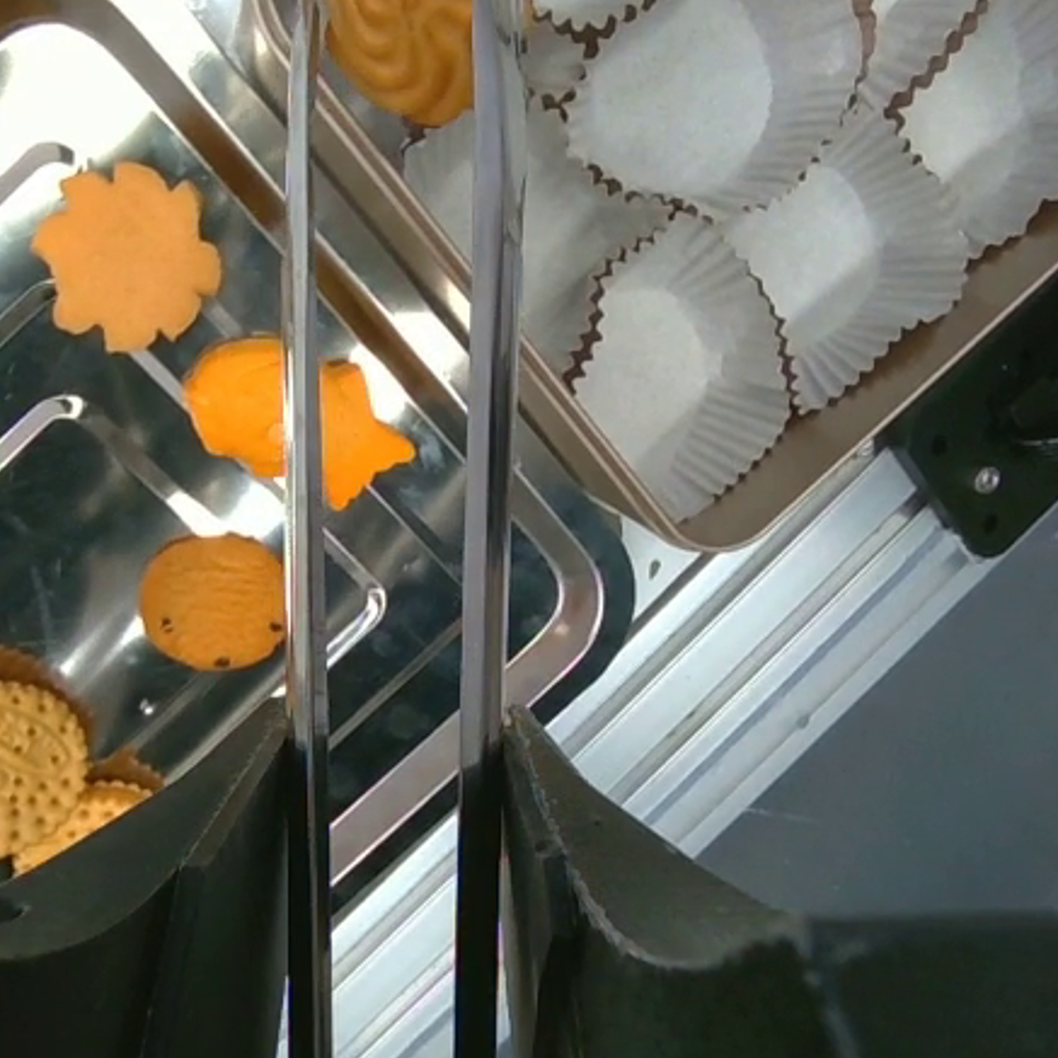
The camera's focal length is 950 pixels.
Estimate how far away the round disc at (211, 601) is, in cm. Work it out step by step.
Actual size: about 4.0 cm
Endpoints: (211, 536), (211, 671)
Size in pixels = 671 - 536 = 135 px
Depth = focal length * actual size / size in pixels = 950 * 4.0 / 135 = 28.1 cm
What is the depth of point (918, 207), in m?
0.27
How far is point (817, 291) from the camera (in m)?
0.28
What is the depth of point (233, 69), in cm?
22.5
